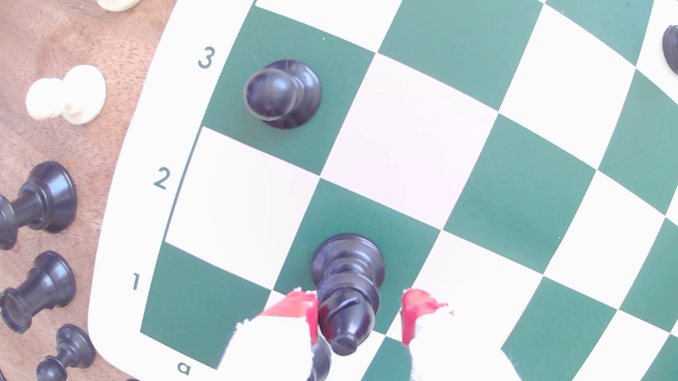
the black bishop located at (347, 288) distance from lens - 10.7 centimeters
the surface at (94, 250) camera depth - 14.0 centimeters
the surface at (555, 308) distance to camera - 13.7 centimeters
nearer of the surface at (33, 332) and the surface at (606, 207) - the surface at (606, 207)
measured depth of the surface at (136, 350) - 14.6 centimeters
